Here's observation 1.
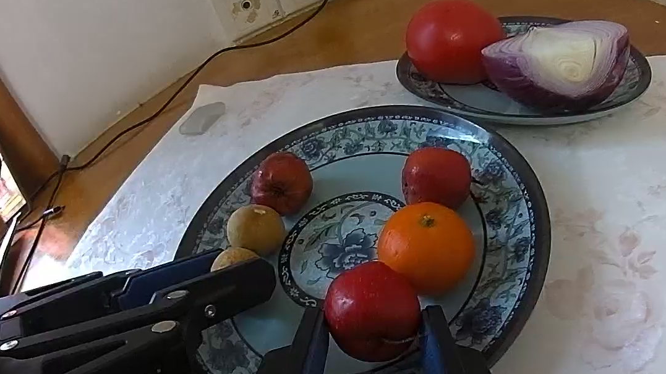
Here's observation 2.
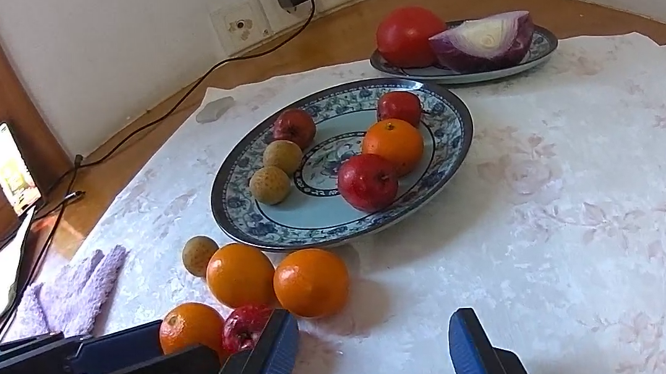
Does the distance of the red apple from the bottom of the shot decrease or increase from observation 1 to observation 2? Increase
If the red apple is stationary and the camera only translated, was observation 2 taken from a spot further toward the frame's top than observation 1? No
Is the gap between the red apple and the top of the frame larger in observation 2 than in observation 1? No
